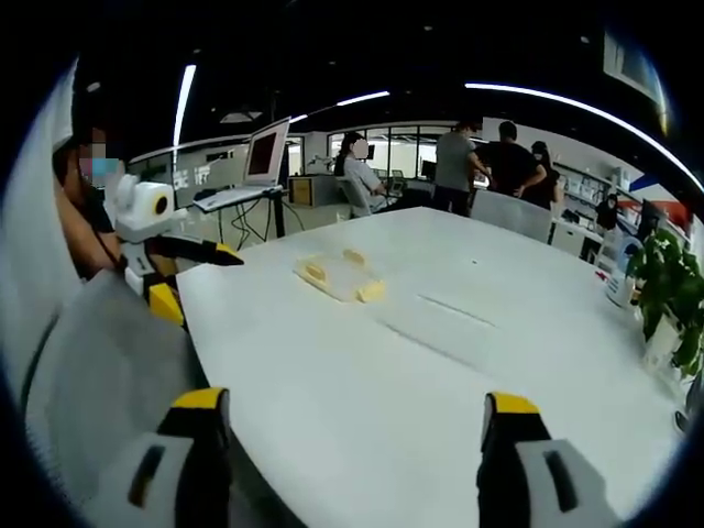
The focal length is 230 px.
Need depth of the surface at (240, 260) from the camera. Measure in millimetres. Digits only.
297
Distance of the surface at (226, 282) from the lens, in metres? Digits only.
0.434
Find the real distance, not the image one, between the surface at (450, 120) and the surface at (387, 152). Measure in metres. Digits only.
1.749
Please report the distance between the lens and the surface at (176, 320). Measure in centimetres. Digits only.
16.8
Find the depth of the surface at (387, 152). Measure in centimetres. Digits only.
480.4
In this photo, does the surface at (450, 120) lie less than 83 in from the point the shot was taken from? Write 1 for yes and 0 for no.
0
